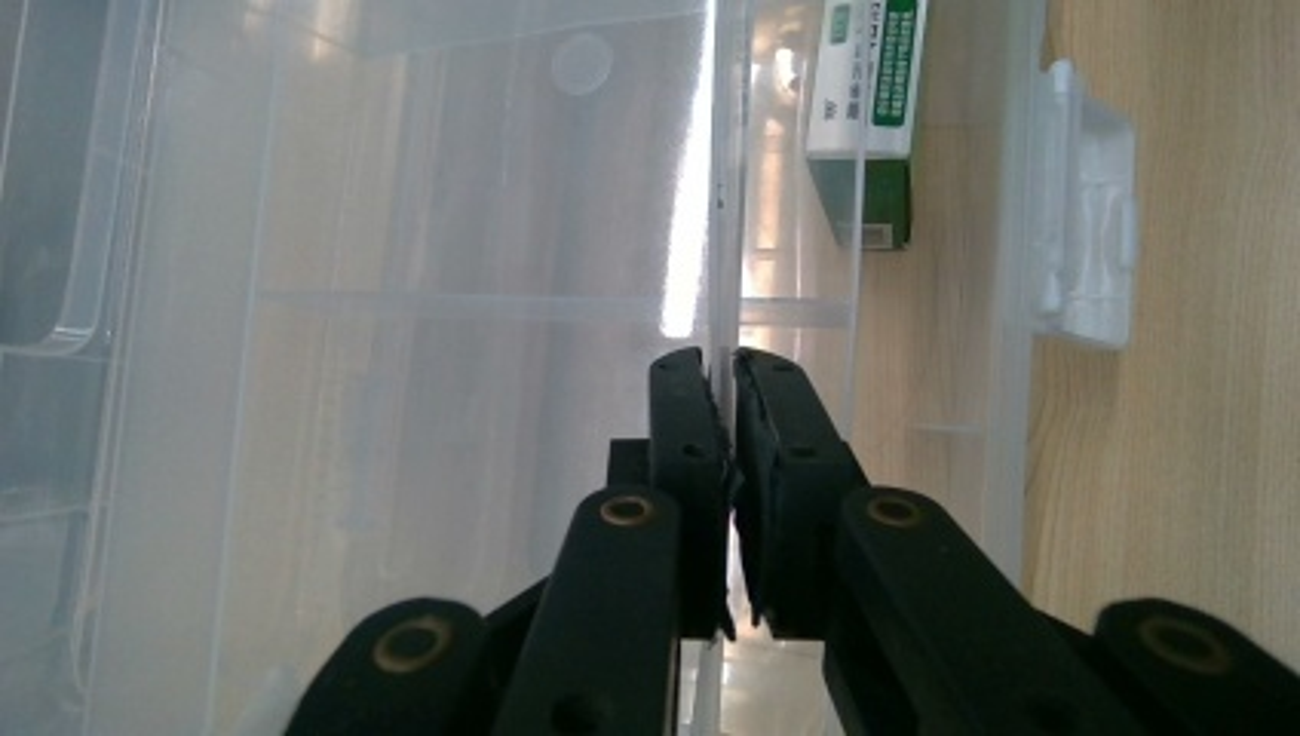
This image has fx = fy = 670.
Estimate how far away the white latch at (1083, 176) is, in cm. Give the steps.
Physical span ≈ 6.8 cm
Edges: (1083, 84), (1083, 341)
Span in pixels = 341 − 84 = 257 px
Depth = focal length × physical span / span in pixels = 670 × 6.8 / 257 = 17.7 cm
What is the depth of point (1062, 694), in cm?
4.9
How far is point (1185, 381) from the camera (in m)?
0.227
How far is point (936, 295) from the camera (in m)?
0.256
